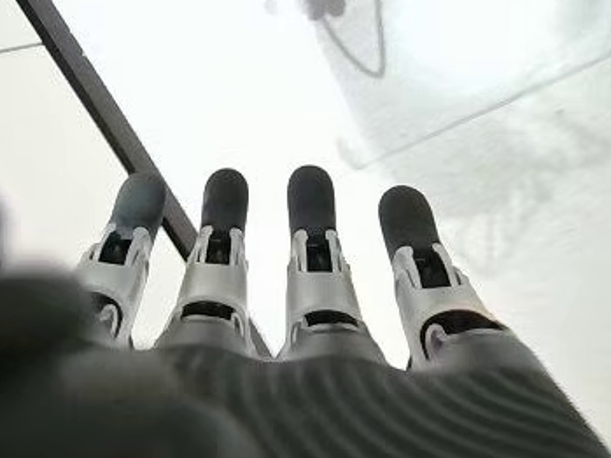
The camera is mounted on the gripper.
Query: Tell me how far into the scene pixel (513, 49) sits, measured from the camera. Tell me briefly.
Result: 50.2 cm from the camera.
Query: What's the straight distance from pixel (597, 140) over to pixel (491, 95)? Tell me briefly.
Result: 10.6 cm
Query: How far does the camera sit from pixel (182, 203)? Tell me briefly.
Result: 61.9 cm, roughly.
Query: Depth comparison between pixel (510, 72) and pixel (361, 257): which is farther? Answer in a sentence.
Result: Pixel (361, 257) is more distant.
Query: Let me check the distance from pixel (182, 203) to pixel (536, 86). Tell me briefly.
Result: Around 38.9 cm, point to point.
Query: Where along the depth axis is pixel (597, 140), counting from the camera? Answer in a sentence.
Result: It's 52.9 cm away.
Query: What's the z-distance of pixel (536, 86) from the camera? Tell me briefly.
Result: Maybe 51.3 cm.
